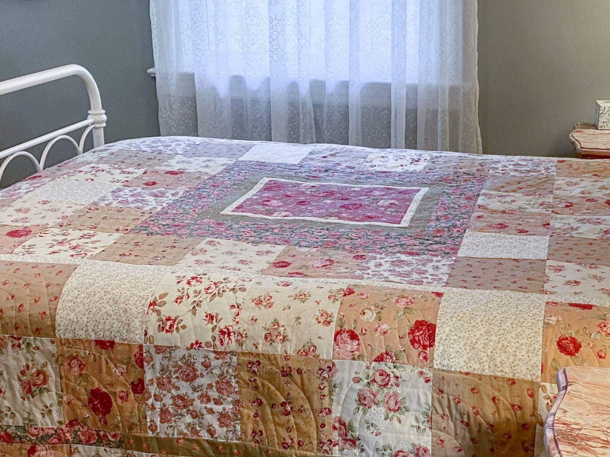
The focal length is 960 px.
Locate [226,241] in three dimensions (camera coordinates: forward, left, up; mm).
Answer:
(2098, 172, -29)

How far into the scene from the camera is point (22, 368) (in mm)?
1826

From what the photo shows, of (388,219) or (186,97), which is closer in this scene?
(388,219)

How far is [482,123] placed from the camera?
3.97 m

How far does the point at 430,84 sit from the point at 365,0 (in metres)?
0.42

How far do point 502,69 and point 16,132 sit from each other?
89.3 inches

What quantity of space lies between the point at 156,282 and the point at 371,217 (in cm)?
64

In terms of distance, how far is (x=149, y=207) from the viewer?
2.37 m

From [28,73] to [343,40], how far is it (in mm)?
1518

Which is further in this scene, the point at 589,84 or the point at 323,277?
the point at 589,84

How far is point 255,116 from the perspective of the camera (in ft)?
13.5

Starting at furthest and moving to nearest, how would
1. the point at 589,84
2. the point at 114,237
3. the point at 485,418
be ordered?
1. the point at 589,84
2. the point at 114,237
3. the point at 485,418

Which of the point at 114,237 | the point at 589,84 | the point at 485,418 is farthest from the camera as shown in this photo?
the point at 589,84

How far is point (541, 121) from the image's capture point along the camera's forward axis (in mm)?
3912

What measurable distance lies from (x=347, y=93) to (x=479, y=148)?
1.92 feet

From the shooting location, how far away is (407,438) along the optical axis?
5.48ft

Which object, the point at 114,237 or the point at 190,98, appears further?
the point at 190,98

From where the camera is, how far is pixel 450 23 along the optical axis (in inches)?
148

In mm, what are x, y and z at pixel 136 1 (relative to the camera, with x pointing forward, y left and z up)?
(4251, 747, 1005)

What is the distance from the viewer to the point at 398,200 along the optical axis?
2427 millimetres

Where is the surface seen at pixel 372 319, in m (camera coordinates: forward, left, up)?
(1.71, -0.12, -0.16)

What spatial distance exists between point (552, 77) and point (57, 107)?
2.20 meters

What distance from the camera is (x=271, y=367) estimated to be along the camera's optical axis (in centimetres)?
171
